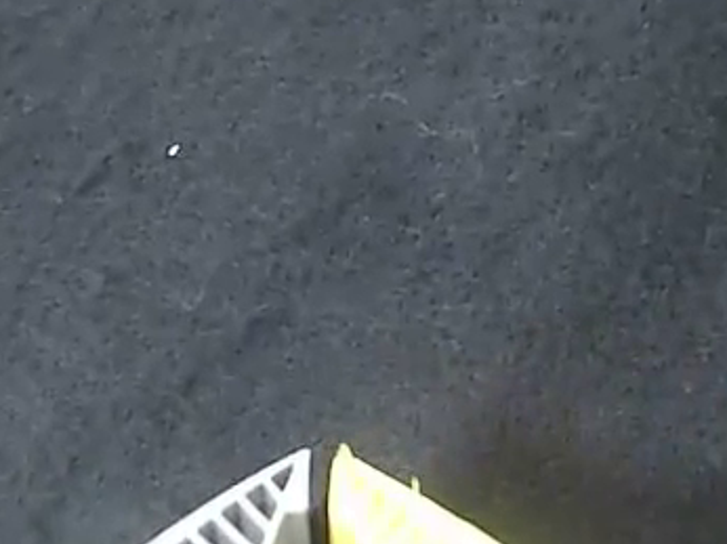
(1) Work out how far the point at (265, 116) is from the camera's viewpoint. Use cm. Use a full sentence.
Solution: The z-distance from the camera to the point at (265, 116) is 16.7 centimetres.
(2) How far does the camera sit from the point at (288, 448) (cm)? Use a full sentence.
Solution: The camera sees the point at (288, 448) at a depth of 15.2 centimetres.
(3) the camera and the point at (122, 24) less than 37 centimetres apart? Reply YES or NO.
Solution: YES
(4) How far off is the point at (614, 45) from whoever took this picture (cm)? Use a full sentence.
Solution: Seen from the camera, the point at (614, 45) lies at a depth of 15.5 centimetres.
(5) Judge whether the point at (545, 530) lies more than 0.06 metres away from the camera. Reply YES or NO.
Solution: YES
